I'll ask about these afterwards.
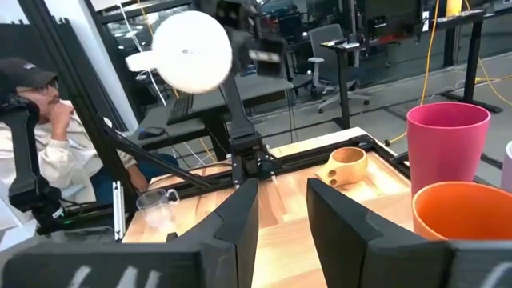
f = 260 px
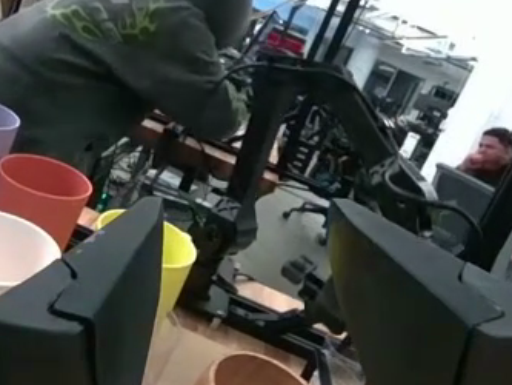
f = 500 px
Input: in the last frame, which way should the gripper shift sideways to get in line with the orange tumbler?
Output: Left
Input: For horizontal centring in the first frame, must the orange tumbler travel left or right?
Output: Left
